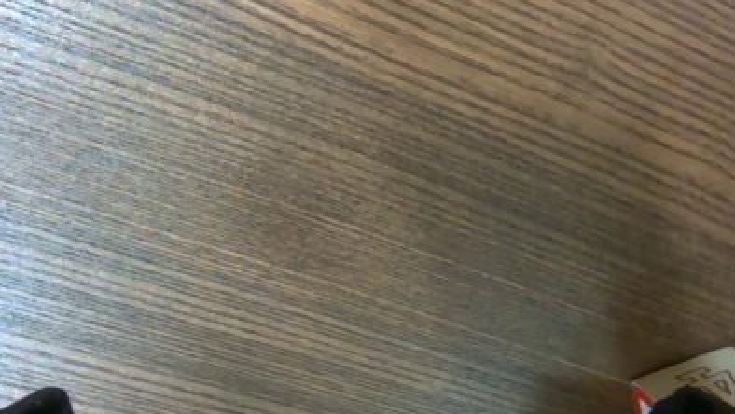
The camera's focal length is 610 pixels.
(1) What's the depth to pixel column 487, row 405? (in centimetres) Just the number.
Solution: 16.0
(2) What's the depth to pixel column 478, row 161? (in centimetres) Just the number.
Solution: 14.6
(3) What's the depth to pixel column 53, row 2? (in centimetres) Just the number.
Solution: 12.8
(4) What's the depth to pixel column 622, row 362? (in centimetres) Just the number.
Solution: 16.3
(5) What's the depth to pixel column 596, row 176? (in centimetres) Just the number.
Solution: 15.1
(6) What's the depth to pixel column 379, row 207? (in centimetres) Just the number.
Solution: 14.6
